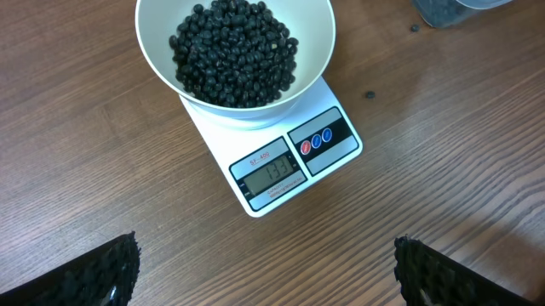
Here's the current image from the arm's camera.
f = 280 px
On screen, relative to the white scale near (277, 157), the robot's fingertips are lower.
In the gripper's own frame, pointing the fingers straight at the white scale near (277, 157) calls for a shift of 0.4 cm to the right and 6.2 cm down.
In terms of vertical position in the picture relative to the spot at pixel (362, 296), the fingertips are further up.
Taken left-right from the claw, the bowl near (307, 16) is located 3.5 cm to the right.
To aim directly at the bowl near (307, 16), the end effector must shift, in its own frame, up.
